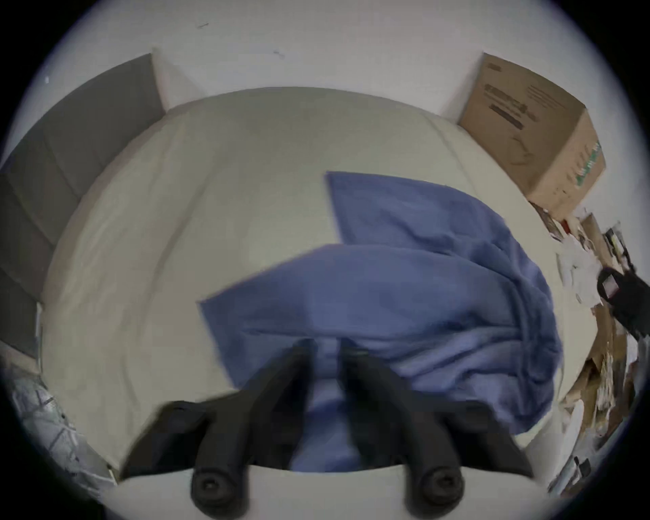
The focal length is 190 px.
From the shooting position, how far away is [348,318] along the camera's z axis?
0.16 metres

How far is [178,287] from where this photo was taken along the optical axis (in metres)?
0.16

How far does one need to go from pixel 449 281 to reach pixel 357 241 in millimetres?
108

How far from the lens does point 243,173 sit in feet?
0.82

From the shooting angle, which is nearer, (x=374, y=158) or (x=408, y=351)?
(x=408, y=351)

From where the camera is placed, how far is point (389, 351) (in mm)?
151

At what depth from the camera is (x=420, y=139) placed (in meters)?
0.40

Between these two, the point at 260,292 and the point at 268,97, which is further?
the point at 268,97

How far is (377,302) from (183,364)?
189 mm

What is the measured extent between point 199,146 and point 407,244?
1.393 feet

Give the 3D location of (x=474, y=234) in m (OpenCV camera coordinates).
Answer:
(0.218, -0.039, 0.226)

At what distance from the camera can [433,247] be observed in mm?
211

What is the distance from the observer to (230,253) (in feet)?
0.60

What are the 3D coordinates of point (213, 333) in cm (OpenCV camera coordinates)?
(-10.0, 6.5, 14.6)

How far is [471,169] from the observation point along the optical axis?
36.7 centimetres

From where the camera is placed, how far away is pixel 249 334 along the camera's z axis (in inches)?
5.92

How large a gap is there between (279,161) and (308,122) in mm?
191

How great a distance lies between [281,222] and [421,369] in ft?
0.67

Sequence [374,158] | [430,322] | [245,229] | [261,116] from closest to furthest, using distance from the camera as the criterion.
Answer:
[430,322]
[245,229]
[374,158]
[261,116]

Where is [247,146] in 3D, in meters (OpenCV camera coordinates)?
(-0.142, -0.208, 0.292)

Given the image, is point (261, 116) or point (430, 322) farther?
point (261, 116)

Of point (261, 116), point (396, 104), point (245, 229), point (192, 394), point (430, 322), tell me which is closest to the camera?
point (192, 394)

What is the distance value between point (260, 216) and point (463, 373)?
27.1 centimetres
